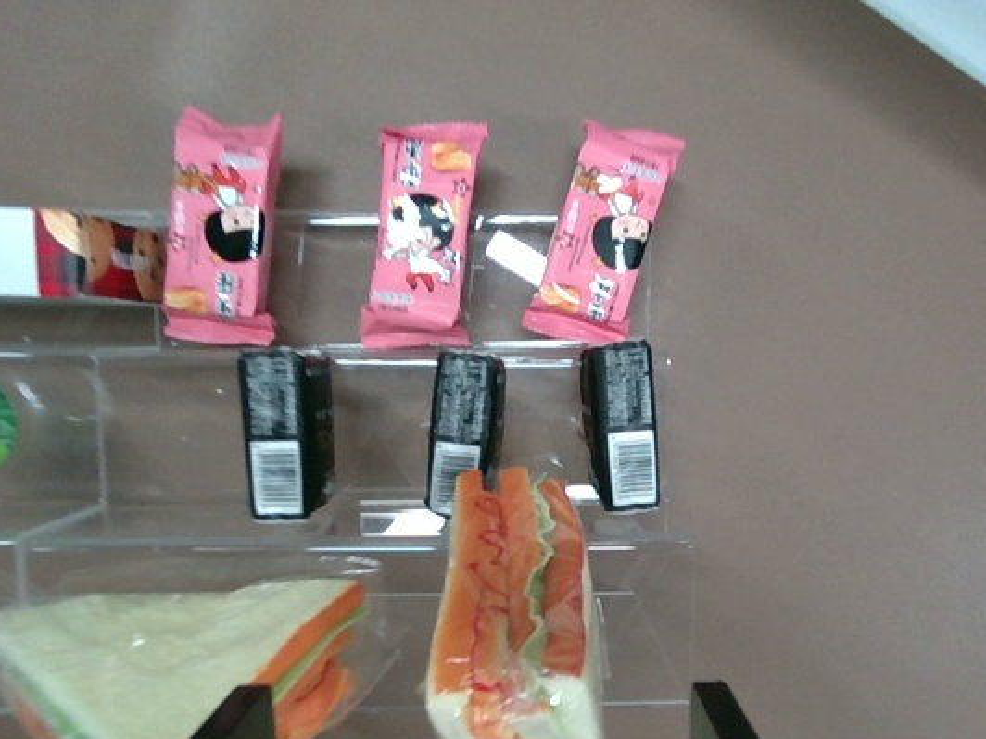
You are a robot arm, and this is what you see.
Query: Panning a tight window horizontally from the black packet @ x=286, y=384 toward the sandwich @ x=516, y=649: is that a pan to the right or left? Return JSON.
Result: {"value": "right"}
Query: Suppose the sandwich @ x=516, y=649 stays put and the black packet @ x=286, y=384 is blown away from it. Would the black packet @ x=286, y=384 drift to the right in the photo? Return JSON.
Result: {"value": "no"}
